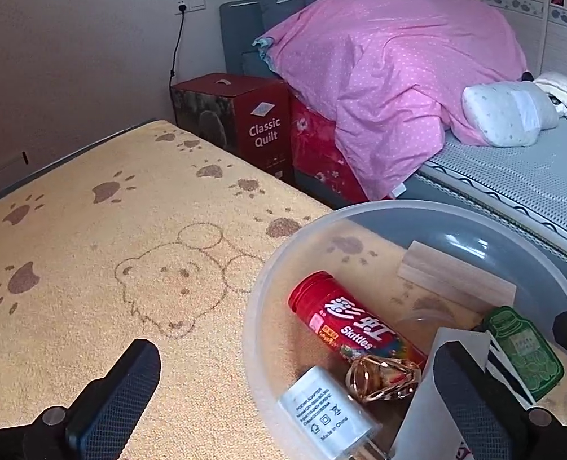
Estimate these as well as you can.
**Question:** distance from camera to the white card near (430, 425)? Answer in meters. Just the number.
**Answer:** 0.129

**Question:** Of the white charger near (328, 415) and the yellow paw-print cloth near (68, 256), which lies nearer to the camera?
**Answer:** white charger

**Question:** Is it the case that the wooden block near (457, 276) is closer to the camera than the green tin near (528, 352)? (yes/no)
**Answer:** No

